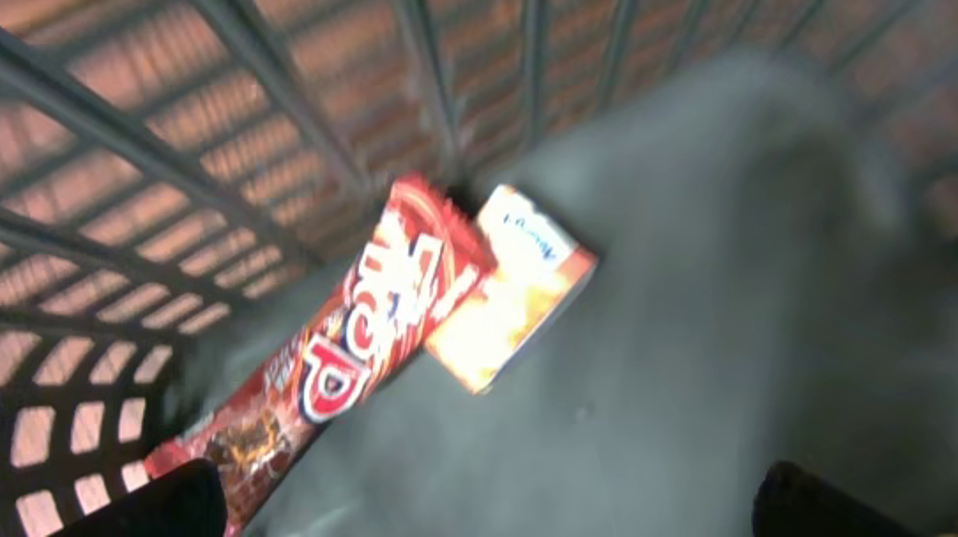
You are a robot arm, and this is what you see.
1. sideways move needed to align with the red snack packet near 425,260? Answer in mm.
left: 24 mm
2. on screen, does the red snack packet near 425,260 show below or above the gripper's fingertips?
above
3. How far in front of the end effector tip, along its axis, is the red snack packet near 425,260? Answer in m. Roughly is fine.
0.14 m
